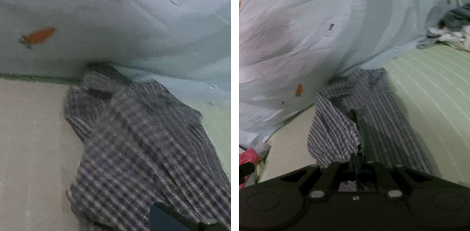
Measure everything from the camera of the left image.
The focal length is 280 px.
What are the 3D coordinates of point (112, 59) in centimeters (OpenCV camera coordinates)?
(-0.5, -11.4, 57.4)

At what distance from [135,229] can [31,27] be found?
0.381 metres

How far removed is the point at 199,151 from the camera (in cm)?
42.8

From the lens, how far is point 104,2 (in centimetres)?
47.7

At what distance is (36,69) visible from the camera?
0.552 metres

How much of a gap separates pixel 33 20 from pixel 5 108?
16.7 centimetres

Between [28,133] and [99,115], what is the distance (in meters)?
0.118

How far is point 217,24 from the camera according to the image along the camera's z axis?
0.544m

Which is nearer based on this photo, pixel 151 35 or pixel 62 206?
pixel 62 206

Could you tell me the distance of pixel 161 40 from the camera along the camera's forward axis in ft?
1.801

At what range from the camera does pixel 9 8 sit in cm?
44.7

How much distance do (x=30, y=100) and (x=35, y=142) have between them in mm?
116

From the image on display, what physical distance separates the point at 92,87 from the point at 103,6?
153 mm

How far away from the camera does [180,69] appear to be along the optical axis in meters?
0.625

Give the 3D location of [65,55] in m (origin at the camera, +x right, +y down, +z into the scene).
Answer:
(-0.094, -0.118, 0.538)

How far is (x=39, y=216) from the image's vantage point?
319 mm

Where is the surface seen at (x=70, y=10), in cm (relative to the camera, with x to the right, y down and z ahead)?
(-7.2, -18.5, 47.3)

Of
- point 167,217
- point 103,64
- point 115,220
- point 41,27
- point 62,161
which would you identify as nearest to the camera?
point 167,217

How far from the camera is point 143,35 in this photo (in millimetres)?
534

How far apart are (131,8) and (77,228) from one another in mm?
378

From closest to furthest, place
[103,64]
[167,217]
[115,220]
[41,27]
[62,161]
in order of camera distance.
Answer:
[167,217], [115,220], [62,161], [41,27], [103,64]

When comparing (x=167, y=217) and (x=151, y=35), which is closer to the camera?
(x=167, y=217)

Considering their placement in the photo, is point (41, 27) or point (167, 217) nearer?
point (167, 217)
